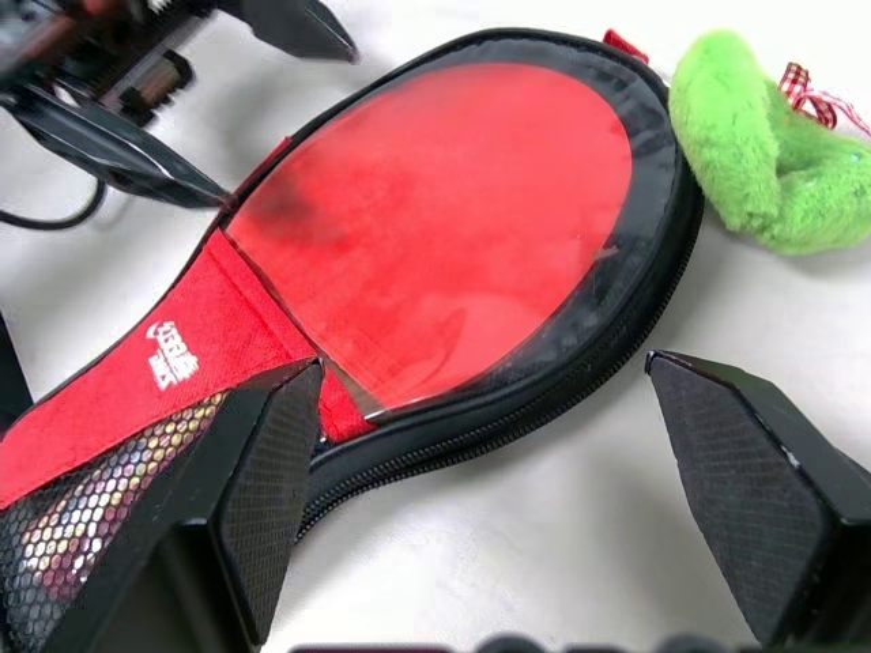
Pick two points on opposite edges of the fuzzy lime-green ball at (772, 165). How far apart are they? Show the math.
Actual size ~ 6.3 cm
Edge pixels: (674, 81), (859, 239)
Size in pixels = sqrt((859 - 674)**2 + (239 - 81)**2) = 243 px
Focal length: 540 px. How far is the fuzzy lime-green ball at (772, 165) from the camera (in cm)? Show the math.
Distance = focal length * actual size / size in pixels = 540 * 6.3 / 243 = 14.0 cm
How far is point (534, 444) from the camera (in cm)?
14.8
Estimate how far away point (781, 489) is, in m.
0.065
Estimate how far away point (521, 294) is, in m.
0.149
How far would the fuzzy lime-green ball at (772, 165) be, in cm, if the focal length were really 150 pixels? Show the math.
Distance = focal length * actual size / size in pixels = 150 * 6.3 / 243 = 3.9 cm
